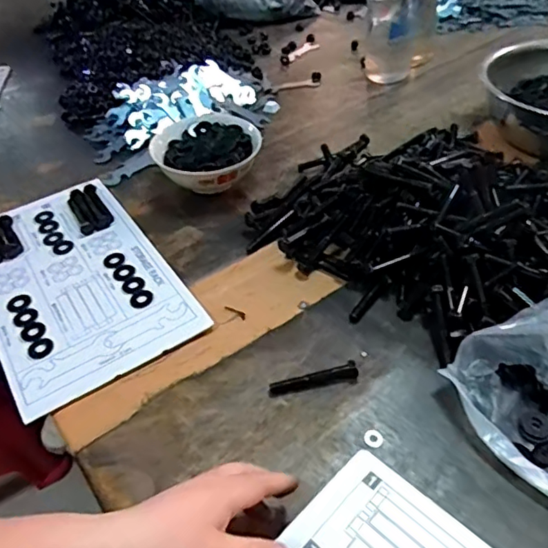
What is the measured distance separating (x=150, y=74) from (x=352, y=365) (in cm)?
64.1

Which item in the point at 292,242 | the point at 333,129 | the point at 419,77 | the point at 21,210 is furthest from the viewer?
the point at 419,77

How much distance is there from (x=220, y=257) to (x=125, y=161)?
260 millimetres

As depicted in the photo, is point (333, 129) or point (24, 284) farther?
point (333, 129)

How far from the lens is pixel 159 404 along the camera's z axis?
0.49m

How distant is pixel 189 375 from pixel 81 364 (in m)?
0.11

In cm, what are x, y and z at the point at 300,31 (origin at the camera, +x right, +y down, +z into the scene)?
(5.5, -50.0, 112.3)

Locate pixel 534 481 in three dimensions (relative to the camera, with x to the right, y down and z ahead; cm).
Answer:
(19.6, 15.6, 40.9)

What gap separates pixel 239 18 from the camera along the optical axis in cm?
117.7

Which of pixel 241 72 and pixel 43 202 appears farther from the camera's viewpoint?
pixel 241 72

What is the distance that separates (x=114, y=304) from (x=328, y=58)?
68.0 cm

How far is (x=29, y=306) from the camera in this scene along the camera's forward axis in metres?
0.58

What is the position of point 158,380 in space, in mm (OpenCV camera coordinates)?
(-107, 99, 506)

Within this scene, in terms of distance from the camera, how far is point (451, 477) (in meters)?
0.43

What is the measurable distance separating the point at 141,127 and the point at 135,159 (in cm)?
6.6

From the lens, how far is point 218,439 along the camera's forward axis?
0.46 metres

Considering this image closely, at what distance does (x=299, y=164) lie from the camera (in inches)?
29.16

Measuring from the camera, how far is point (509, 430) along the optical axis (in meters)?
0.45

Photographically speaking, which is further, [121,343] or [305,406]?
[121,343]

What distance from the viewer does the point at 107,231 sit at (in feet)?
2.20

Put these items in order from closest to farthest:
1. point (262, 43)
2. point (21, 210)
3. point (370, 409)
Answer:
point (370, 409)
point (21, 210)
point (262, 43)

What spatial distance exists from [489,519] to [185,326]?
0.32m

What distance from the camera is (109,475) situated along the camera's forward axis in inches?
17.42
